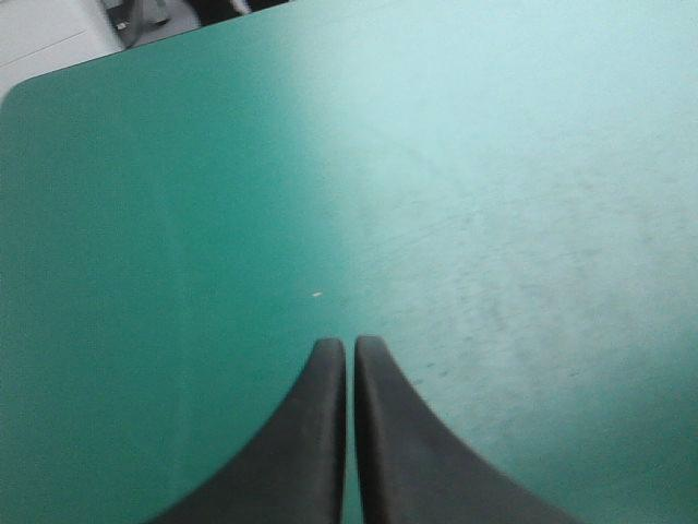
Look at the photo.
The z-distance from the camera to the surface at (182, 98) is 0.545 m.
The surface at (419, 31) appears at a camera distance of 0.535 m.
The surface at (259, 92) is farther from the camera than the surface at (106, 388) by 0.134 m.
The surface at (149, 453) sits 0.367 m from the camera.
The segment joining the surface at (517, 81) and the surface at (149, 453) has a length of 0.417 m.
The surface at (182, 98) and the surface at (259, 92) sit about 0.080 m from each other.
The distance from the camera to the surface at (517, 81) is 0.480 m.
